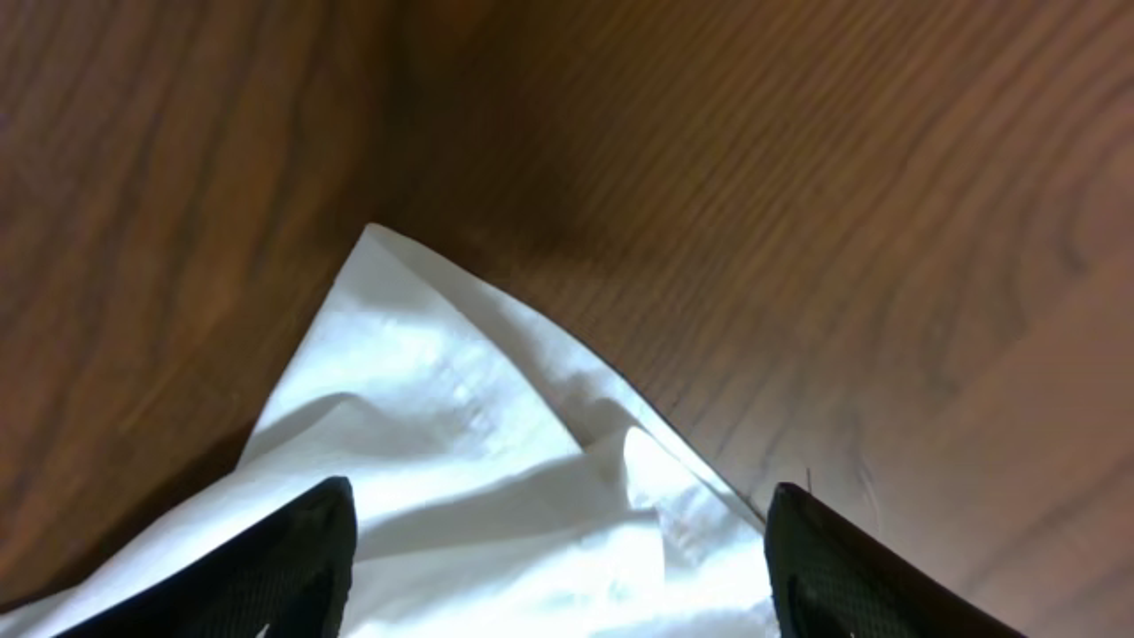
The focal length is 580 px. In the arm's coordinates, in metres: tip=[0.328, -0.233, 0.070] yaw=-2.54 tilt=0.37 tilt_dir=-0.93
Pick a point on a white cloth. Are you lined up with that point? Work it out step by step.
White cloth: at (553, 523)
Spot straight below the gripper: (567, 416)
Error right in the picture ≈ -0.004 m
Error up in the picture ≈ -0.032 m
Picture right, in the arm's axes = (cos(yaw), sin(yaw)) = (cos(-2.54), sin(-2.54)) = (-0.824, -0.566)
Picture up, in the arm's axes = (-sin(yaw), cos(yaw)) = (0.566, -0.824)
Move = error right * picture right + error up * picture up = -0.004 * (-0.824, -0.566) + (-0.032) * (0.566, -0.824) = (-0.015, 0.029) m
Target = tip + move = (0.328, -0.233) + (-0.015, 0.029) = (0.313, -0.204) m
Distance to move = sqrt((-0.015)^2 + 0.029^2) = 0.033 m
Lined up (within 0.02 m)? 0.033 >= 0.02, so no
